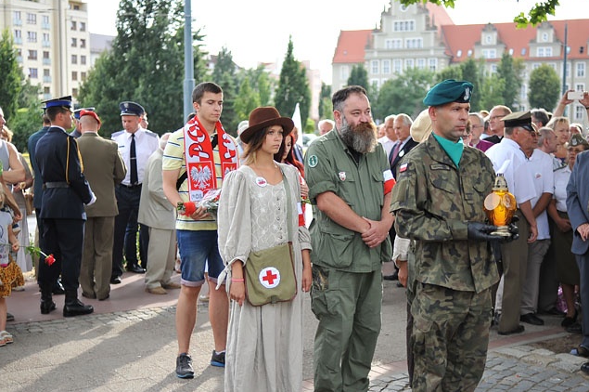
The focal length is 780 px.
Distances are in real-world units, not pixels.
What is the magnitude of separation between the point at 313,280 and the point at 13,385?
8.59ft

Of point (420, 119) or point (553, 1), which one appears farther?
point (553, 1)

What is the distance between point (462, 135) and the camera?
482 cm

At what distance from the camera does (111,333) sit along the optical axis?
26.0 feet

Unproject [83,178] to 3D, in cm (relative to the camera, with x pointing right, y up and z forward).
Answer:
(-232, 19, 867)

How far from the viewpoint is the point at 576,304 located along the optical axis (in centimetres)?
855

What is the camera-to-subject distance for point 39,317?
8.56 metres

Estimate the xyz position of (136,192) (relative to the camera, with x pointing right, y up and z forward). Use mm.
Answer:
(-2247, 45, 11198)

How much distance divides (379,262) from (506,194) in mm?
1327

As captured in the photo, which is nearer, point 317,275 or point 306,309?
point 317,275

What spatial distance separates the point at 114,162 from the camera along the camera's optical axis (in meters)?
9.65

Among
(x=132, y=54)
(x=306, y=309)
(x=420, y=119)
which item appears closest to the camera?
(x=420, y=119)

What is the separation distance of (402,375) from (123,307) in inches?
155

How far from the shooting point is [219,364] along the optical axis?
22.1 feet

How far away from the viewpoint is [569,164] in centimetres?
881

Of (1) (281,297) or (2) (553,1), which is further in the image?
(2) (553,1)

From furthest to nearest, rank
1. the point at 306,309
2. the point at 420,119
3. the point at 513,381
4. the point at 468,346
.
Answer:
the point at 306,309, the point at 420,119, the point at 513,381, the point at 468,346

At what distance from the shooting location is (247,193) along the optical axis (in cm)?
507

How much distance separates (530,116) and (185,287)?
3994 millimetres

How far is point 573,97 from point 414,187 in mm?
5357

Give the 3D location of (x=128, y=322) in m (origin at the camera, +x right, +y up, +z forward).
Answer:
(-1.79, -1.36, 8.41)

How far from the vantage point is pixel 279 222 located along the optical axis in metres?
5.19

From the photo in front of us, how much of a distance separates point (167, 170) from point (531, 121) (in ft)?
12.6
